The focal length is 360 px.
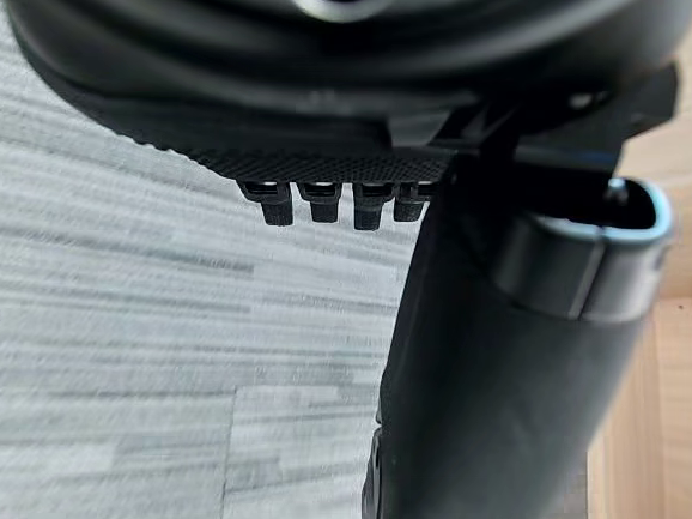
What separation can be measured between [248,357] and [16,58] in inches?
21.29

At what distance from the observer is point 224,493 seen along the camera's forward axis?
54.9cm

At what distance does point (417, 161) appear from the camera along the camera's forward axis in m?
0.062

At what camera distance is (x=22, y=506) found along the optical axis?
0.430 m

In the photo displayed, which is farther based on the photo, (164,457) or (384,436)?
(164,457)

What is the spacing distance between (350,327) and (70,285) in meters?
0.452

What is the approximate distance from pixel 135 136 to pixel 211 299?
560mm

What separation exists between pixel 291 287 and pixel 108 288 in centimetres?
27.9

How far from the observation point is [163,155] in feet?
1.921

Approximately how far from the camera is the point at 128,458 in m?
0.495

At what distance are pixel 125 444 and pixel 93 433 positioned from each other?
4.3 cm

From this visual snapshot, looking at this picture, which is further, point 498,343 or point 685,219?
point 685,219

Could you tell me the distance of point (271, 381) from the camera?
2.010ft

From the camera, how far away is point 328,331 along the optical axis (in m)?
0.684

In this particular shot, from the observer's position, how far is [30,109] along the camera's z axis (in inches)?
20.09

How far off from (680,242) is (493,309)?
104.0 centimetres

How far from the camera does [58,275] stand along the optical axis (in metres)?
0.492

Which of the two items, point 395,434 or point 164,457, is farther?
point 164,457

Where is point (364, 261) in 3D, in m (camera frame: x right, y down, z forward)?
(0.040, 0.005, 0.749)

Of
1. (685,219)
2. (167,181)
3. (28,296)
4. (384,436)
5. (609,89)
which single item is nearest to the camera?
(609,89)

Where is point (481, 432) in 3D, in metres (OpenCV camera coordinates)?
(0.021, 0.026, 0.053)

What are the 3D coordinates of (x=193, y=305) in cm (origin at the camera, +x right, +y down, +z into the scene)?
(-24.2, 7.2, 57.0)

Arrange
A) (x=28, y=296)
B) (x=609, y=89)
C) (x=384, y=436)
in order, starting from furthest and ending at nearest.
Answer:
(x=28, y=296) > (x=384, y=436) > (x=609, y=89)
